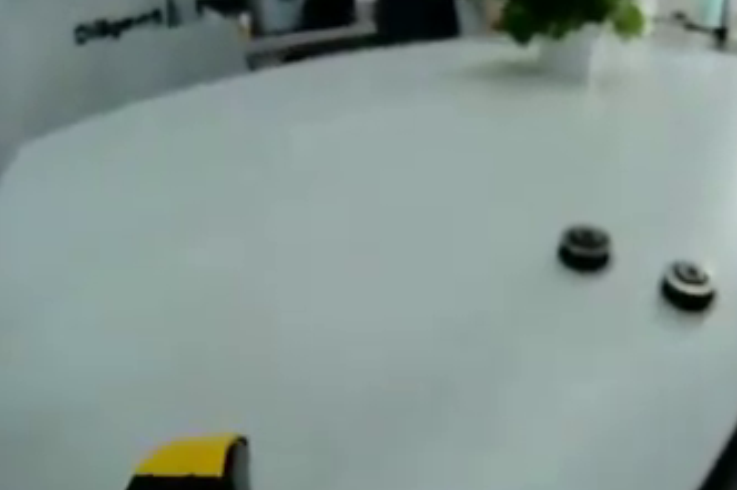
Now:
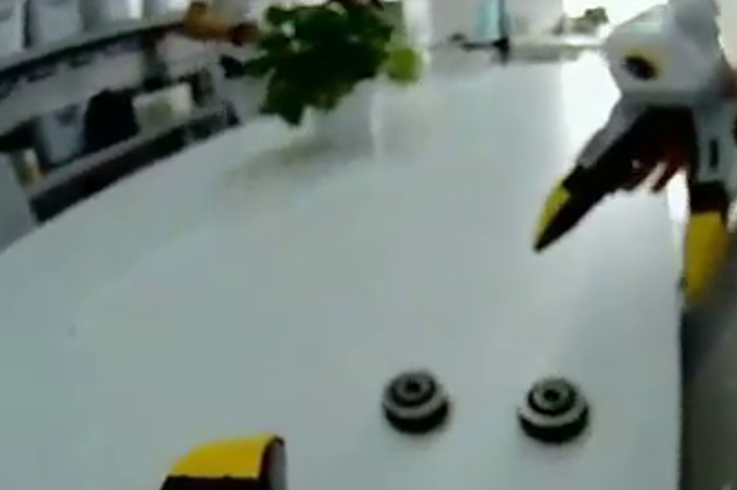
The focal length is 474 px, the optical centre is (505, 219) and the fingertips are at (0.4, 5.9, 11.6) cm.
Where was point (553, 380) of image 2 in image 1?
[696, 264]
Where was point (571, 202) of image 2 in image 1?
out of view
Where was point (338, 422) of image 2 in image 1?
[516, 253]
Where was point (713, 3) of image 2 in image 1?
out of view
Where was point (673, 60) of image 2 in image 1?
out of view
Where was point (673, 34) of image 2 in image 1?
out of view
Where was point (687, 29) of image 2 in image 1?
out of view
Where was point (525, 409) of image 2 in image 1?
[670, 275]
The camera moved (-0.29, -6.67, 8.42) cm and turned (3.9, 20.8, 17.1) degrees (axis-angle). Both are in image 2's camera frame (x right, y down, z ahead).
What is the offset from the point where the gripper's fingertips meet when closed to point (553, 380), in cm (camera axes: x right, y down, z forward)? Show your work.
Match in image 1: (696, 264)
Lens distortion: too large to triangulate
Depth by eye ~ 28.1 cm
Right of the camera ~ 3.0 cm
Down from the camera ~ 10.1 cm
From the fingertips = (right, down, depth) - fingertips = (3.0, 10.1, 28.1) - (0.4, 5.9, 11.6) = (2.6, 4.2, 16.5) cm
Would the fingertips close on that exact spot? no
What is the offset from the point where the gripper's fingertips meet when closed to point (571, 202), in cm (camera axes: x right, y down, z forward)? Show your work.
Match in image 1: out of view, so can't triangulate
Depth by eye ~ 32.0 cm
Right of the camera = (x - centre x) * depth / focal length = (571 - 505) * 32.0 / 474 = 4.5 cm
Down from the camera = (y - centre y) * depth / focal length = (202 - 219) * 32.0 / 474 = -1.1 cm
From the fingertips = (right, down, depth) - fingertips = (4.5, -1.1, 32.0) - (0.4, 5.9, 11.6) = (4.1, -7.0, 20.4) cm
Would the fingertips close on that exact spot? no
